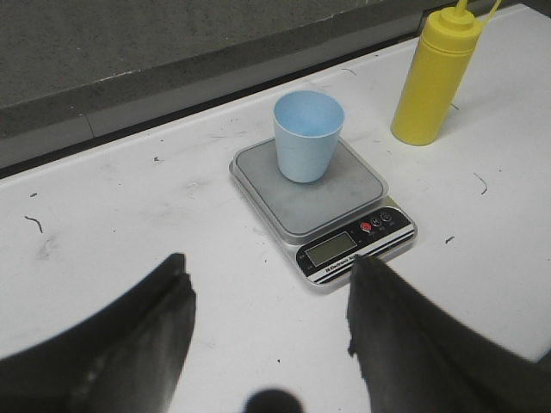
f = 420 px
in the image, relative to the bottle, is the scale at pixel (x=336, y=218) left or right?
Left.
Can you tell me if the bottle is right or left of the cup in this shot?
Right.
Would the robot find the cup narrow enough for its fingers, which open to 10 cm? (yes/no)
Yes.
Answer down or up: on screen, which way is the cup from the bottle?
Down.
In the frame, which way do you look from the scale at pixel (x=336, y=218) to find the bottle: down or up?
Up.
